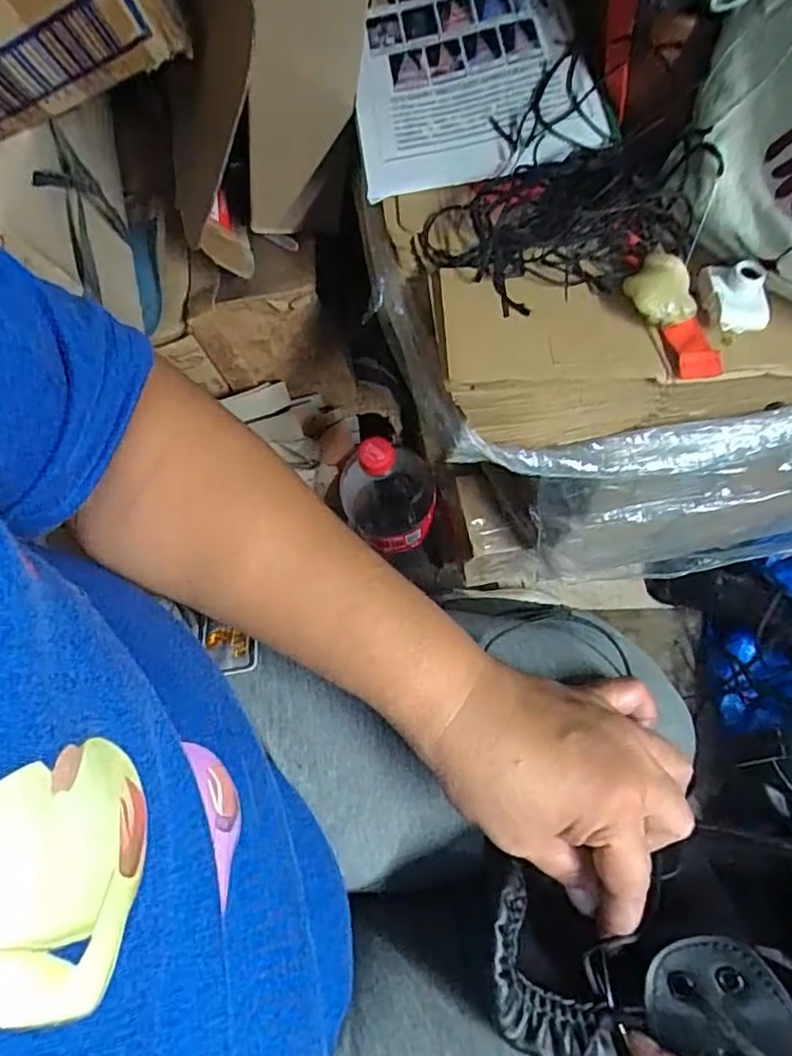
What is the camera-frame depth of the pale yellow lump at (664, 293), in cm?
35.5
